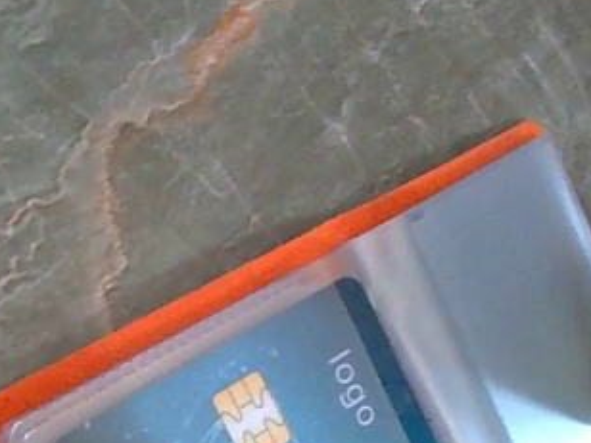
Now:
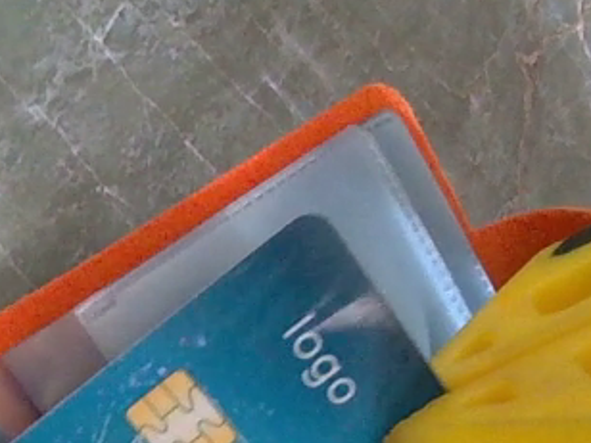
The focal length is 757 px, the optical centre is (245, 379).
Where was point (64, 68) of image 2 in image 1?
[393, 27]
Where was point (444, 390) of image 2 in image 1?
moved
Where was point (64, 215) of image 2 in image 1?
[388, 132]
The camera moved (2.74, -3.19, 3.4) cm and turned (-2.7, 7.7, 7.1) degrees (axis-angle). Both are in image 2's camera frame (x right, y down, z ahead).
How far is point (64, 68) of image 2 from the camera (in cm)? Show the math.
Same point in image 1: (393, 27)
Lens distortion: small
Corrected for the turn = (393, 27) rotated by (2.7, -7.7, -7.1) degrees = (245, -22)
Parallax in x = 245 - 64 = 181 px
Pixels from centre = 245 - 245 = 0 px
Depth = (focal length · move right - pixels from centre · move ahead) / parallax = (757 · 2.74 - 0 · 3.4) / 181 = (2074.18 - 0) / 181 = 2074.18 / 181 = 11.5 cm
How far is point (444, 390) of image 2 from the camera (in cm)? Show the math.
Same point in image 1: it moved, so can't triangulate
Depth ≈ 9.2 cm
